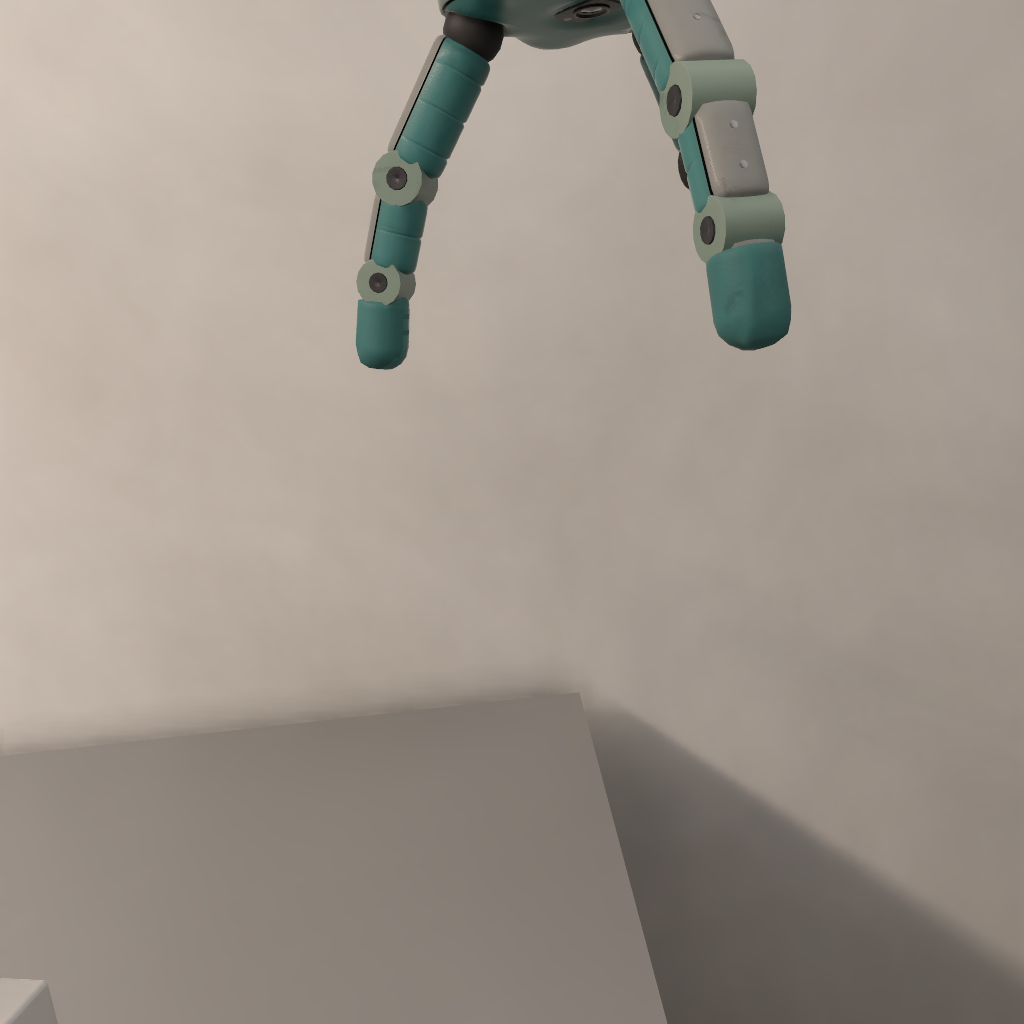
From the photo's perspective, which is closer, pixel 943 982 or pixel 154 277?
pixel 154 277

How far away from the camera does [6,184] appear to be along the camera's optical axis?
29.44 inches

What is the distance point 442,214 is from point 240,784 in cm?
50.3

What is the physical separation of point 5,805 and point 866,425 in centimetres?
80.7

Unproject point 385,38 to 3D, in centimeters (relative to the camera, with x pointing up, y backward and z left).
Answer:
(38.9, -73.4, 10.4)

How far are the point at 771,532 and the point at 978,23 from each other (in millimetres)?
462

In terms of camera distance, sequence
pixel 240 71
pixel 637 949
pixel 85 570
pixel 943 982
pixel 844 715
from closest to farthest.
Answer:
pixel 637 949, pixel 240 71, pixel 85 570, pixel 844 715, pixel 943 982

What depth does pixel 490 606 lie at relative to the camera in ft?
2.768

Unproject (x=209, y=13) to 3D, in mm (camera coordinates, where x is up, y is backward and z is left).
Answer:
(405, -725, 246)

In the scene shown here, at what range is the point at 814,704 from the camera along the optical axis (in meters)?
0.878

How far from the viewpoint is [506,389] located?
800 mm

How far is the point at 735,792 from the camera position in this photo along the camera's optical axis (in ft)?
2.938

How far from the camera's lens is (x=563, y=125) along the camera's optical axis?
754mm

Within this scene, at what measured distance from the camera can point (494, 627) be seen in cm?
84.8

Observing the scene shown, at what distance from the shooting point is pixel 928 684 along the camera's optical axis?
878 mm

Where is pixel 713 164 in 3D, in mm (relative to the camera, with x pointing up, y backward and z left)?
(82, -211, -48)

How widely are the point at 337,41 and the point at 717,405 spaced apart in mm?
446

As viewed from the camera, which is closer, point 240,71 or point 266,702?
point 240,71

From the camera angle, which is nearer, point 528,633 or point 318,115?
point 318,115

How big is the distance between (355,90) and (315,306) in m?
0.180

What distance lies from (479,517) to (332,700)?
0.752 ft

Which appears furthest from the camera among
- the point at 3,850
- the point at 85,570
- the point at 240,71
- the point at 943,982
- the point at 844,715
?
the point at 943,982

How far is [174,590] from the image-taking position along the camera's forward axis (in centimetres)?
82.9
